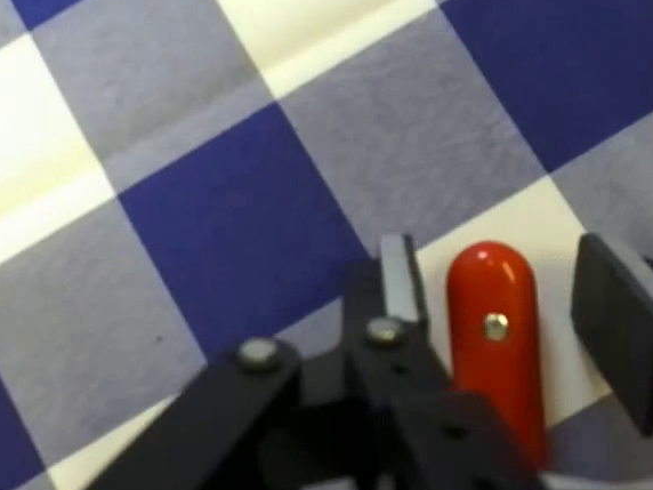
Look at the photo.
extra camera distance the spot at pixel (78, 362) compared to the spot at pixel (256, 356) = 6.7 centimeters
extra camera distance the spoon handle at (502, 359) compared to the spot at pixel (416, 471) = 6.9 centimeters
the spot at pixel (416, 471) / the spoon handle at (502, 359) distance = 7.3 centimeters
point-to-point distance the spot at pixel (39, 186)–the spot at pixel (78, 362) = 4.0 centimeters
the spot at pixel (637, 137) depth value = 17.4 centimeters
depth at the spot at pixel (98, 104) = 18.8 centimeters
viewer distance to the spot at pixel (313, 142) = 18.2 centimeters
